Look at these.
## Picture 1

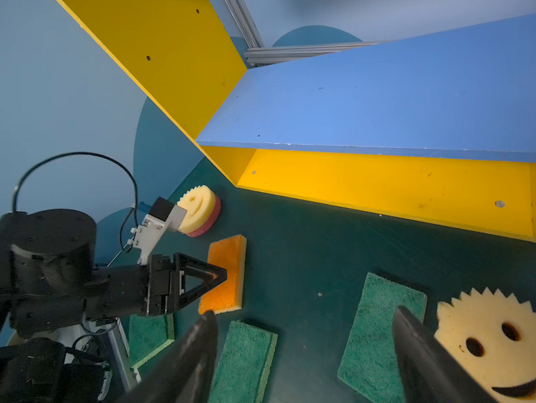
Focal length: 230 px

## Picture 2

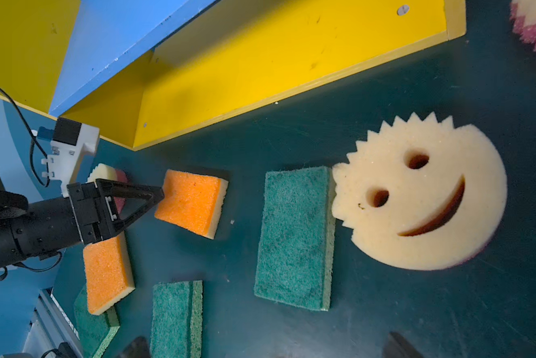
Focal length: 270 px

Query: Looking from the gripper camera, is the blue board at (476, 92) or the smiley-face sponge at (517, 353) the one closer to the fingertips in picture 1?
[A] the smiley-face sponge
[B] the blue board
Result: [A]
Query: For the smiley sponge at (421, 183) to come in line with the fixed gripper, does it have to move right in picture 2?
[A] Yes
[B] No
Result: [B]
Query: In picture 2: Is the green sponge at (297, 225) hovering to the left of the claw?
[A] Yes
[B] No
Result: [B]
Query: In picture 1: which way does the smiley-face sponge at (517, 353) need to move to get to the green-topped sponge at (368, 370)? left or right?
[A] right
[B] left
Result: [B]
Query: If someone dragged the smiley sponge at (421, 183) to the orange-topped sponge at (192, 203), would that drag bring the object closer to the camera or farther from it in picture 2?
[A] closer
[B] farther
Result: [B]
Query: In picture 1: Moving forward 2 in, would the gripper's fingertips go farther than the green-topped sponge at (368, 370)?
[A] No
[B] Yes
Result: [A]
